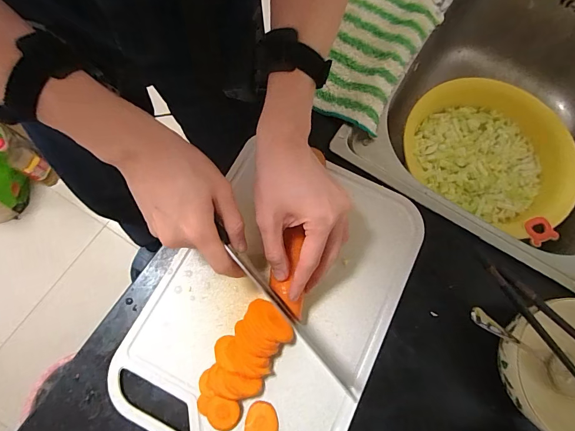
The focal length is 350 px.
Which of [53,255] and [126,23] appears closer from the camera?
[126,23]

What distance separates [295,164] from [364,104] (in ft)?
0.62

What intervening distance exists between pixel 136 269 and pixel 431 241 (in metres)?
1.01

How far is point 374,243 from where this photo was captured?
1.333 ft

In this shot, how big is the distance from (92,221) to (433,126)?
3.757ft

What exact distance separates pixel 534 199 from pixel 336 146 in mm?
371

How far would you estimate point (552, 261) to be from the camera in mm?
411

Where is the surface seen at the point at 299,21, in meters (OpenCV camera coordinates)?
(0.011, -0.165, 0.294)

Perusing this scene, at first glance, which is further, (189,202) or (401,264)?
(401,264)

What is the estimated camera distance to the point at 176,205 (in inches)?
11.72

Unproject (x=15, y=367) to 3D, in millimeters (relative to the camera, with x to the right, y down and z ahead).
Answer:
(-830, 461, 1133)

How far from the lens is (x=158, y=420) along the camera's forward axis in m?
0.36

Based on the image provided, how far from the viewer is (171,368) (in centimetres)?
37.1

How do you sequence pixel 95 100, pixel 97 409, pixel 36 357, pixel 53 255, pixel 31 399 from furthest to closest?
1. pixel 53 255
2. pixel 36 357
3. pixel 31 399
4. pixel 97 409
5. pixel 95 100

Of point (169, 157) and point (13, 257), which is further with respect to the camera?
point (13, 257)

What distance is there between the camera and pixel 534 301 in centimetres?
32.7

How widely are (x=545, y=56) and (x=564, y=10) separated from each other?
0.299ft

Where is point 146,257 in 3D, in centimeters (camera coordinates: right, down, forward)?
(-44.7, 13.1, 115.7)

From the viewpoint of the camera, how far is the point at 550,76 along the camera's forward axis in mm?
654

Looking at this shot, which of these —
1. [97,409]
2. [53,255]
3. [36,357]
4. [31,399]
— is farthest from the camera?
[53,255]

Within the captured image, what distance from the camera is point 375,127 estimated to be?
1.483 feet

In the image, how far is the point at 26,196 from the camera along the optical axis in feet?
4.18

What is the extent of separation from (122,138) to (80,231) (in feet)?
3.75
